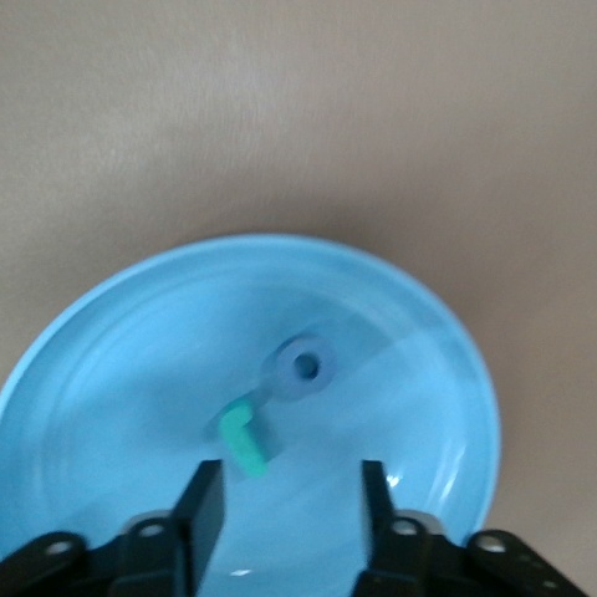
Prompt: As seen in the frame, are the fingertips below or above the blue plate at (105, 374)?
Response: below

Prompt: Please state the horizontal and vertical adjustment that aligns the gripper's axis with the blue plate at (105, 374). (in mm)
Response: left by 72 mm; up by 33 mm

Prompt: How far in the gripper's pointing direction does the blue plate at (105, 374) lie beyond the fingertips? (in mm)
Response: 22 mm

